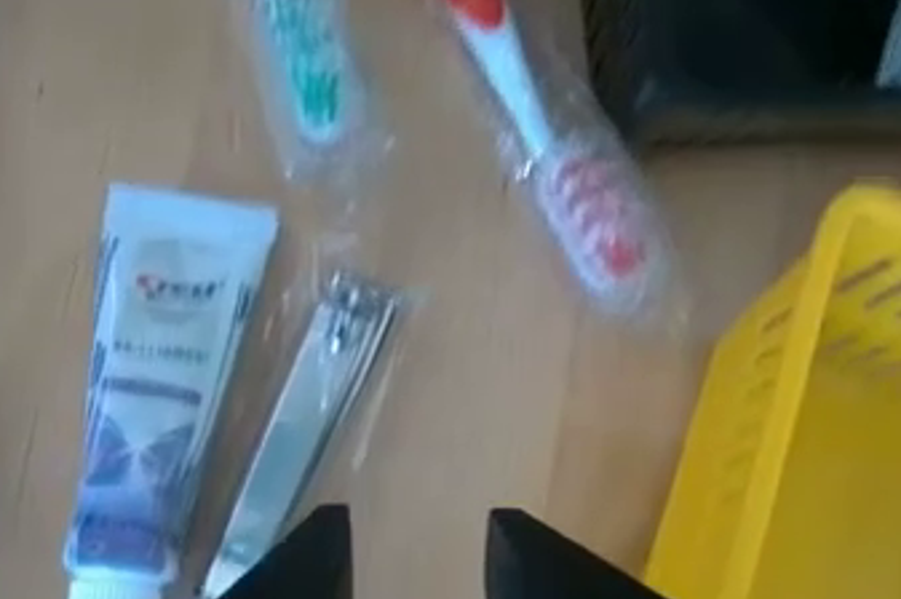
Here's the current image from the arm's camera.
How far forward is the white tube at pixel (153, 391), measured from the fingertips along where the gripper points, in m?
0.062 m from the fingertips.
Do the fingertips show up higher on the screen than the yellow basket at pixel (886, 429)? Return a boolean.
False.
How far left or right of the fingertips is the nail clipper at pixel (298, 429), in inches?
0.8 in left, more or less.
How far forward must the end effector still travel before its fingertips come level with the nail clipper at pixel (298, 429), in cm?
Looks like 7.0 cm.
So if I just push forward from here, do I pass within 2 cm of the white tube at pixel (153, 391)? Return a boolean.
False
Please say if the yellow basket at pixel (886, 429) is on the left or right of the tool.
Should be right.
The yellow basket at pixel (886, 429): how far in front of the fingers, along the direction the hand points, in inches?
3.5 in in the pointing direction.
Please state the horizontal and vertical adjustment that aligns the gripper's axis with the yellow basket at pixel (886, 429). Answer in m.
You'd move 0.115 m right and 0.021 m down.
